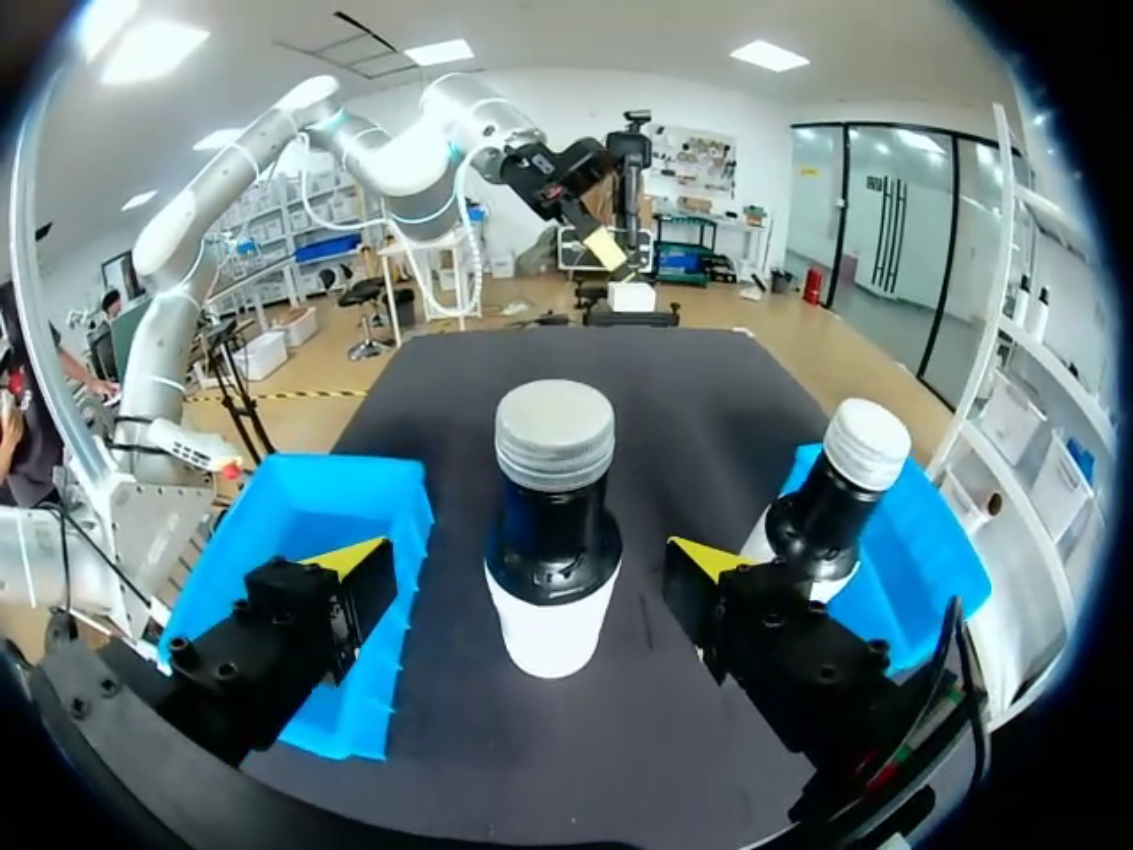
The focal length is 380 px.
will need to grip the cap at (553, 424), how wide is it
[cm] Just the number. 3.6
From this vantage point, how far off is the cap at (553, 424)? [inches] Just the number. 4.5
